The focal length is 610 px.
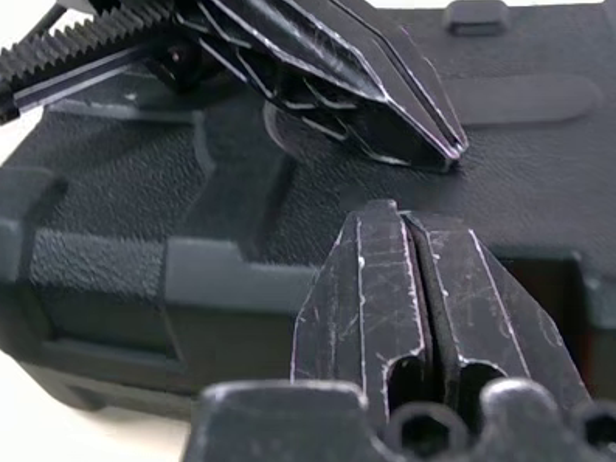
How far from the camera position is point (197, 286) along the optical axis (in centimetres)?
12.2

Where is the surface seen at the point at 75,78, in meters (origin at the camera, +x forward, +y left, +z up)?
(0.142, 0.053, 0.035)

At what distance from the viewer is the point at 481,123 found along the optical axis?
144 millimetres

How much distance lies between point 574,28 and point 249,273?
0.123 m

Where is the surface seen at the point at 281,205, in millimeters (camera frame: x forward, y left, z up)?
(130, 5, 6)

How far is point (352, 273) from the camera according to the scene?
0.075 meters

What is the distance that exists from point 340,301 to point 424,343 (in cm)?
1.1

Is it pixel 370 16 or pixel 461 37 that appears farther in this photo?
pixel 461 37

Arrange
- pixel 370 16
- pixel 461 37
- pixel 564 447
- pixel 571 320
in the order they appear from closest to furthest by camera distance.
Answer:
pixel 564 447, pixel 571 320, pixel 370 16, pixel 461 37

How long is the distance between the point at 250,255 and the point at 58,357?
56 millimetres

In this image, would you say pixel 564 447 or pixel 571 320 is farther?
pixel 571 320

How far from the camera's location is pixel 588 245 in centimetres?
11.0

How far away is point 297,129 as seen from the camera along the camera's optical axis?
14.9cm

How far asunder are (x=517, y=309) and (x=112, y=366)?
99mm

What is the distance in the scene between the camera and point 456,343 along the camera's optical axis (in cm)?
6.5

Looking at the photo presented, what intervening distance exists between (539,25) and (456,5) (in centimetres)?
2.7

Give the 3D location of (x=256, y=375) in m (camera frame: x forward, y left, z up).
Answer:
(0.129, 0.010, -0.030)

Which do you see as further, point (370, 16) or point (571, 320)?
point (370, 16)

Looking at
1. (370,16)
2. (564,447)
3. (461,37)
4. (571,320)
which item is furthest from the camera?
(461,37)

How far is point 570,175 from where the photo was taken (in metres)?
0.125

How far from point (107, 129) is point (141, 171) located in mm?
23

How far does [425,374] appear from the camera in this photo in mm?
64

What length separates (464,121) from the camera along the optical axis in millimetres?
145
